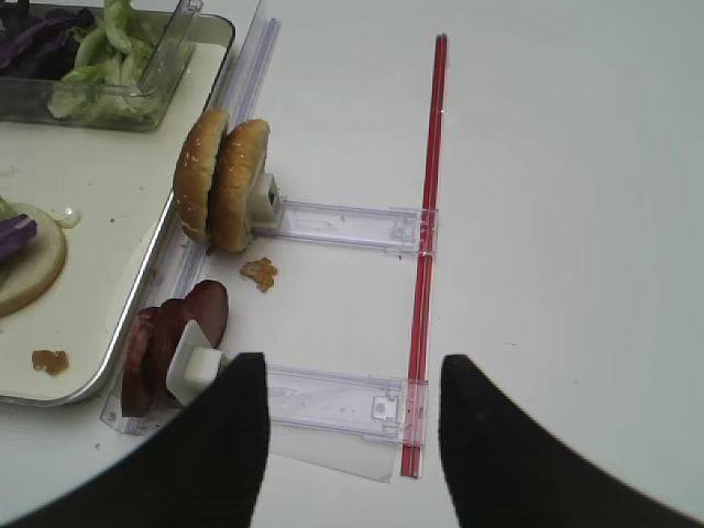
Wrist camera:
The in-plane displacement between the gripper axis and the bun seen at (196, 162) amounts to four inches left and zero inches up.
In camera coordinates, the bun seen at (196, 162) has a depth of twelve inches.
